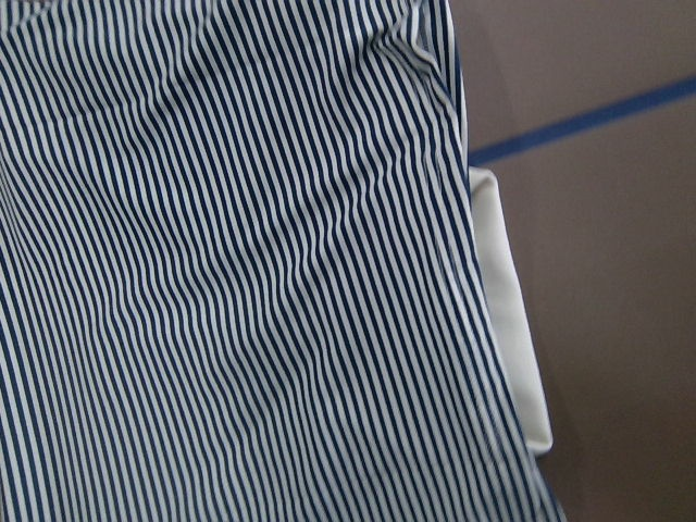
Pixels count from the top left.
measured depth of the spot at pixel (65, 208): 31.8 cm
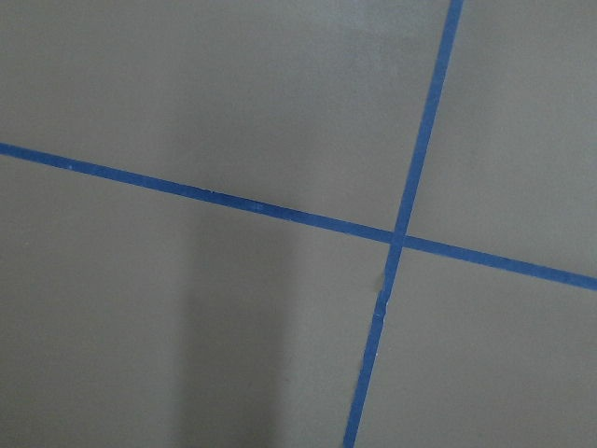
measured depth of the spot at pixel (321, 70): 35.9 cm
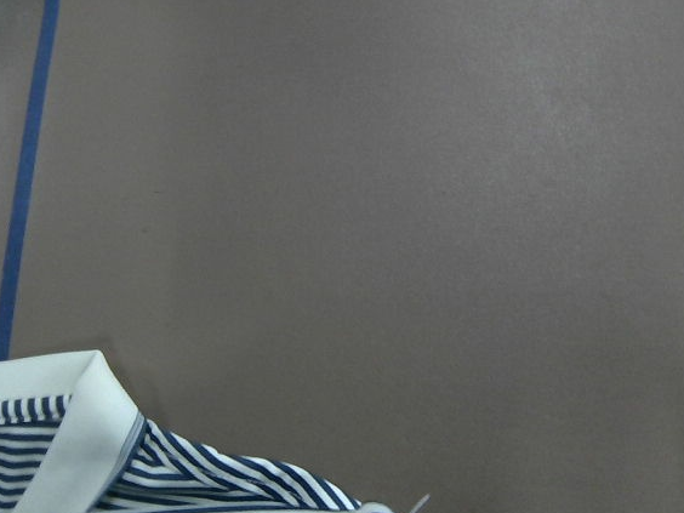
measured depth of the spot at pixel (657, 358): 23.8 cm
